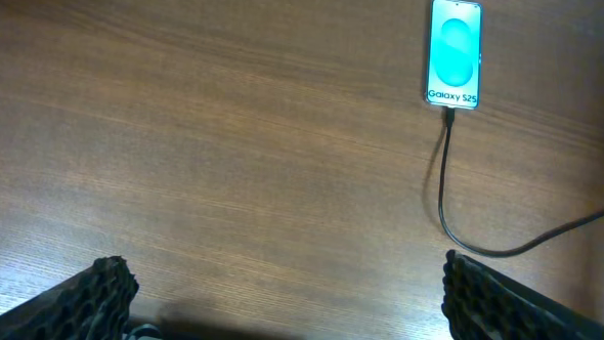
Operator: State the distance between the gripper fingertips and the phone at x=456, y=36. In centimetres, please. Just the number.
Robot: 44.9
